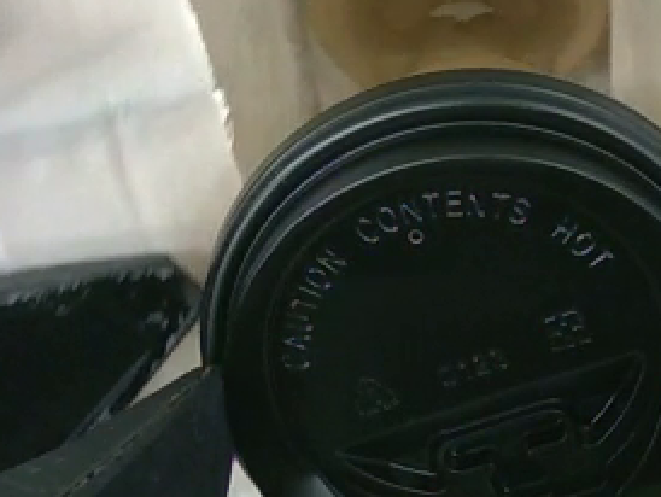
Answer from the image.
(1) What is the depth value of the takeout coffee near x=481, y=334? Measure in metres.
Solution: 0.135
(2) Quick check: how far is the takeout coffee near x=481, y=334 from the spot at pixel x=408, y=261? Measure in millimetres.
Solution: 15
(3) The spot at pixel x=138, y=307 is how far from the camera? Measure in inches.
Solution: 6.2
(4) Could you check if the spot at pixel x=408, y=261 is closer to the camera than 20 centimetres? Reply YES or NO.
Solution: YES
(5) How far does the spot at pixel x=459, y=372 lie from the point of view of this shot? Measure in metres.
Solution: 0.137
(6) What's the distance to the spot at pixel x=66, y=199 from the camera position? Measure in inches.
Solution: 5.9
